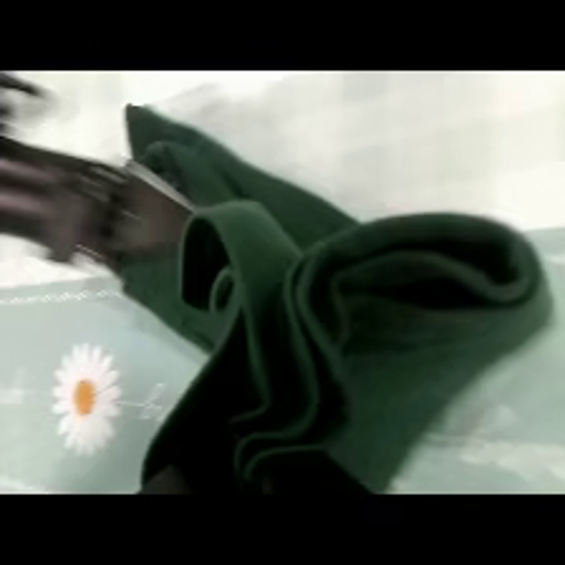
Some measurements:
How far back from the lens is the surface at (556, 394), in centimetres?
34.4 cm
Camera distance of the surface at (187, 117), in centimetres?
55.4 cm
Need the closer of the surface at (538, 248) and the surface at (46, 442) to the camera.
the surface at (538, 248)
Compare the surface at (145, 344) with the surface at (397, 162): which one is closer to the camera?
the surface at (397, 162)
